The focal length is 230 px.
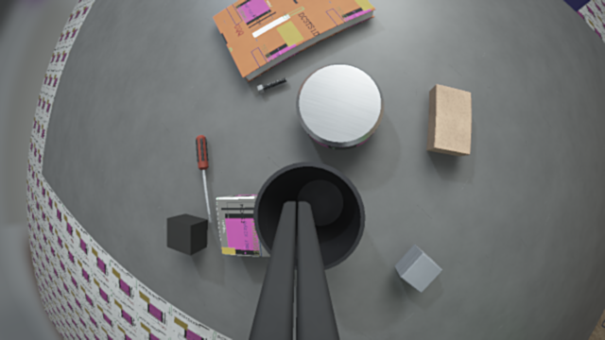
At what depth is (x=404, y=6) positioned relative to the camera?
0.746ft

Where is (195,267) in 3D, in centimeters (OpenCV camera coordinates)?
(-14.5, 13.2, 27.1)

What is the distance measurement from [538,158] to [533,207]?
66 mm

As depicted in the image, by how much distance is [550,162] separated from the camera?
0.19 m

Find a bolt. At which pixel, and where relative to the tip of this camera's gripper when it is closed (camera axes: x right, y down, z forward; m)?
(270, 85), offset (-0.033, -0.113, 0.132)

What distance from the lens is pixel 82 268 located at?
1.39m

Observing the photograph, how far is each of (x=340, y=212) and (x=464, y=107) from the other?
17.4cm

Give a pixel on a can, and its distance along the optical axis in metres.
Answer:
[339,106], 0.207 metres

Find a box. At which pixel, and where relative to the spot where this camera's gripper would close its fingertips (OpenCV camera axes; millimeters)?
(238, 226), offset (-62, 39, 107)

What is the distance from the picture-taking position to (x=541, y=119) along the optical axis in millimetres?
191

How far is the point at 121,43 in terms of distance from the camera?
0.31m

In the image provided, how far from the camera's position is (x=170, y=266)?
0.916 feet

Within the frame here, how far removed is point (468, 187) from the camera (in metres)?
0.21

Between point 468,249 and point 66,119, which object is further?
point 66,119

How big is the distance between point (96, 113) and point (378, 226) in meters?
0.52

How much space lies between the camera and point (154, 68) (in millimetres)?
291

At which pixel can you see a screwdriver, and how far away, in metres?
(203, 165), 0.255 metres

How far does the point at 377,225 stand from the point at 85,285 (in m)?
2.80

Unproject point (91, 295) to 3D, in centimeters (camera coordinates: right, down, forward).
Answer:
(-211.9, 125.6, 137.6)

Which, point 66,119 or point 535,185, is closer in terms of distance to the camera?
point 535,185

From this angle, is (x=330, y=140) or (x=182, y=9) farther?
(x=182, y=9)

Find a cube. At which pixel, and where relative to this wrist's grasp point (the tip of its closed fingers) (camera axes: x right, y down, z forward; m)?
(417,268), offset (0.115, 0.080, 0.078)

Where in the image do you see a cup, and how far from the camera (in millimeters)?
[323, 204], 239 millimeters
